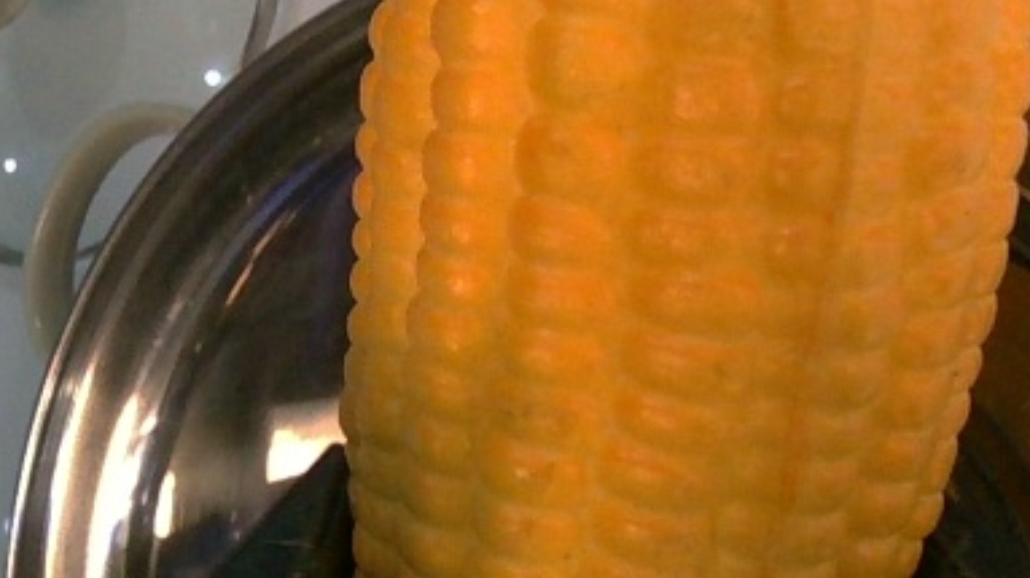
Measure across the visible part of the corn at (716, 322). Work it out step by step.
Real span ≈ 4.7 cm
Edge pixels: (357, 301), (983, 338)
Span in the image = √((983 - 357)² + (338 - 301)²) = 627 px
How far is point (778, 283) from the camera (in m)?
0.072
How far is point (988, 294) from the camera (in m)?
0.078
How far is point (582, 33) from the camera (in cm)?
7.2
